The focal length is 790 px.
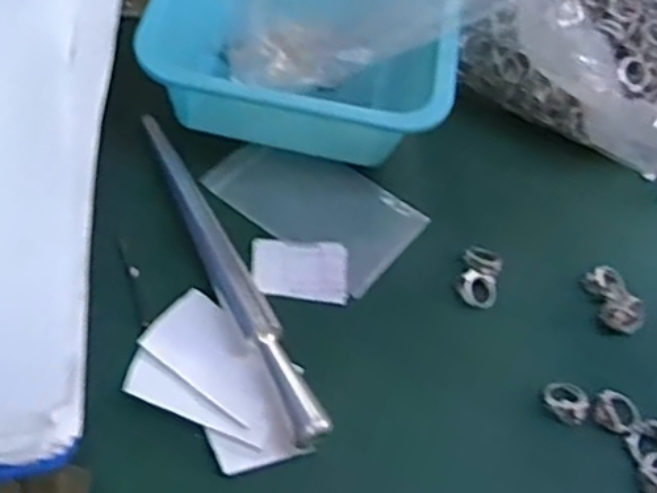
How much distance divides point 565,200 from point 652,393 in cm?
13.0

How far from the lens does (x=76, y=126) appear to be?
13.92 inches

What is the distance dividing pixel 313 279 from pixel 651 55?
0.900ft

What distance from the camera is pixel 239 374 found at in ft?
1.397

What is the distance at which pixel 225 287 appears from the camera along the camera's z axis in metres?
0.443

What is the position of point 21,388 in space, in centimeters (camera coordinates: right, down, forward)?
(-11.4, 5.3, 28.9)

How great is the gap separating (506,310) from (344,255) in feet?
0.322

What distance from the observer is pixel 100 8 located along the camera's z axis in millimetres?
412

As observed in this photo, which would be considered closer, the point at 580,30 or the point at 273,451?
the point at 273,451

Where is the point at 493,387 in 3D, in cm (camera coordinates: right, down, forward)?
(8.8, 7.5, 45.7)

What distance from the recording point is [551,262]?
1.660ft

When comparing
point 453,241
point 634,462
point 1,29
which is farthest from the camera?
point 453,241

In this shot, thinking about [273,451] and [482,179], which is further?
[482,179]

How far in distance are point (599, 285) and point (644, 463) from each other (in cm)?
10.4

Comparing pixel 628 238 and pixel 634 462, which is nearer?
pixel 634 462

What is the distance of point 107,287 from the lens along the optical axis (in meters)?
0.443

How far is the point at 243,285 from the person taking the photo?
1.434ft

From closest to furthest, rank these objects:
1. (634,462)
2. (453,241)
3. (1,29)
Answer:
(1,29)
(634,462)
(453,241)

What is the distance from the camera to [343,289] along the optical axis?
468 mm

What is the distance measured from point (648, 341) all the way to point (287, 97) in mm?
248

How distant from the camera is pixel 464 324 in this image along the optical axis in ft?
1.559

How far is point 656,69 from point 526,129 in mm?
89

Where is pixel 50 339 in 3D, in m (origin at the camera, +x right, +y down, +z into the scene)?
(-0.108, 0.037, 0.303)
